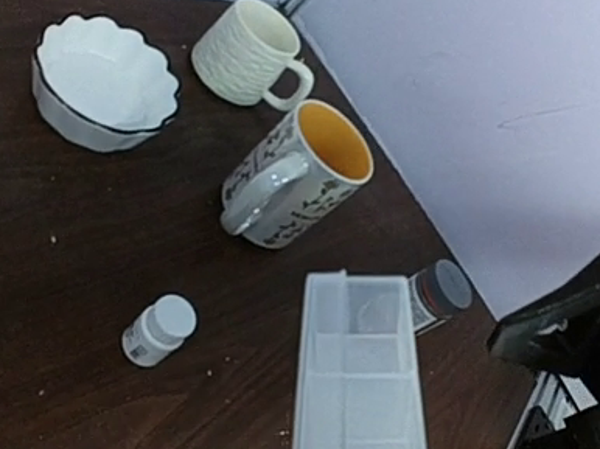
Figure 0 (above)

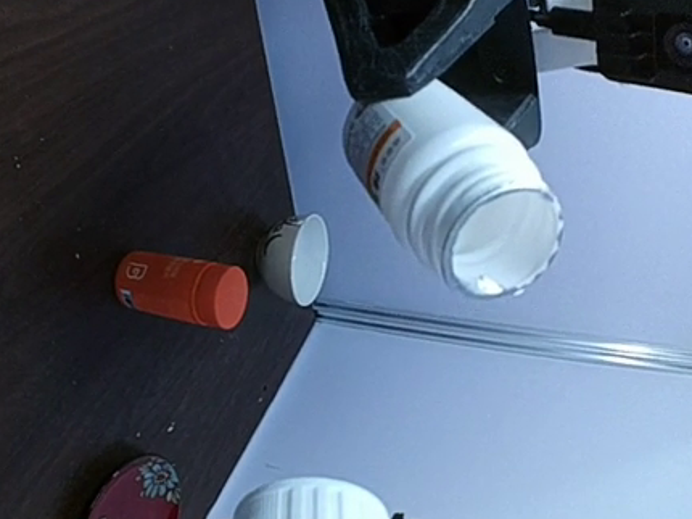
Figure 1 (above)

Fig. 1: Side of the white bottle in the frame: right.
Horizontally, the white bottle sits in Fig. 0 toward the left.
